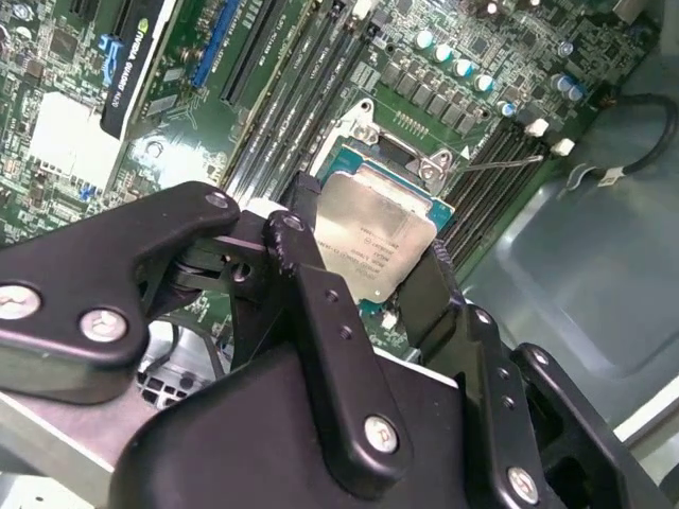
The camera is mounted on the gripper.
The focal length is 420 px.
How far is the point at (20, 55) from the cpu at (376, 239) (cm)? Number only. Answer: 22
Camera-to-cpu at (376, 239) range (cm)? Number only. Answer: 15
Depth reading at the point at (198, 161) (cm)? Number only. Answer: 25
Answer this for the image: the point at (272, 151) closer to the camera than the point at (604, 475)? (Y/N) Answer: N
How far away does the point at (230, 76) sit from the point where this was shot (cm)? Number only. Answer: 23
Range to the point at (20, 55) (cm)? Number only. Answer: 22
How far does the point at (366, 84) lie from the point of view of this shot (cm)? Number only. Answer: 23
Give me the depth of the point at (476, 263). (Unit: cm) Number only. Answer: 28
